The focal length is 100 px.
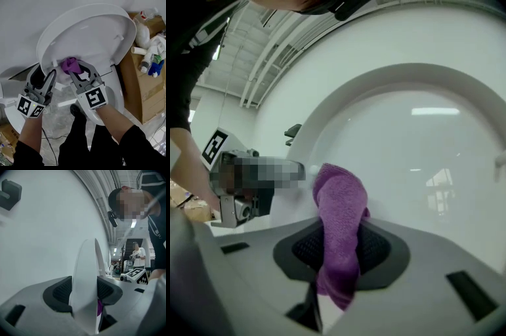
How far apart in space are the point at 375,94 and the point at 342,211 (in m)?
0.18

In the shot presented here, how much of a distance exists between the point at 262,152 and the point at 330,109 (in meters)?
1.41

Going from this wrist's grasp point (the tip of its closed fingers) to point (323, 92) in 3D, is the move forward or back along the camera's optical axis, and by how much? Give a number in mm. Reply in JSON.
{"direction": "forward", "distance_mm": 439}

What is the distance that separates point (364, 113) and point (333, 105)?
0.173 feet

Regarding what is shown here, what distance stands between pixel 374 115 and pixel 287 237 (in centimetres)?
18.2

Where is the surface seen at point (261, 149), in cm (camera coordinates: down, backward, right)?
(-25.9, -122.0, -111.3)

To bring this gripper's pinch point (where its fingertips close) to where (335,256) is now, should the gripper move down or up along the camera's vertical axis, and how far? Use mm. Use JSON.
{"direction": "down", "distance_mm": 28}

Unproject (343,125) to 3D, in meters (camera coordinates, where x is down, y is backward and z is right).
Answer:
(-0.071, -0.159, 0.009)

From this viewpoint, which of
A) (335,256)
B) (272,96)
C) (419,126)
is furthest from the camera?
(272,96)

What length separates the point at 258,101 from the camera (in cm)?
188.1

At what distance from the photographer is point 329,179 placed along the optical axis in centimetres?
10.6

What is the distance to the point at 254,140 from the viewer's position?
157.4cm

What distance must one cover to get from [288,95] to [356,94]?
1.12 metres

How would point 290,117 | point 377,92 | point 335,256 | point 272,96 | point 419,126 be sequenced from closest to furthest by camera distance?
point 335,256 < point 419,126 < point 377,92 < point 290,117 < point 272,96

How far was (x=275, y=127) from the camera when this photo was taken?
0.94m

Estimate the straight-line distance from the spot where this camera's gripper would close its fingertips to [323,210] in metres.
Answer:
0.02

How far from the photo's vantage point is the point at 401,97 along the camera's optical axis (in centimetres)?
12.2

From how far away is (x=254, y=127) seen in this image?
181.6cm

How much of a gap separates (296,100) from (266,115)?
98.6 cm

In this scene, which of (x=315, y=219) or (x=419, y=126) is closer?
(x=315, y=219)

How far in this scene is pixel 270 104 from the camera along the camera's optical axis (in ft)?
4.06

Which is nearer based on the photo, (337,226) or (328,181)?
(337,226)

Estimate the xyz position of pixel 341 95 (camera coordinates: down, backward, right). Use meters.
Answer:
(-0.118, -0.140, 0.004)

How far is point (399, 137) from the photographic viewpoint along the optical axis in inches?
4.98

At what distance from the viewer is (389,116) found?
5.18 inches

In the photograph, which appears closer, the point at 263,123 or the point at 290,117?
the point at 290,117

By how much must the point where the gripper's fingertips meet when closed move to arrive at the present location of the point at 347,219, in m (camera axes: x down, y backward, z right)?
(-0.007, 0.024, 0.012)
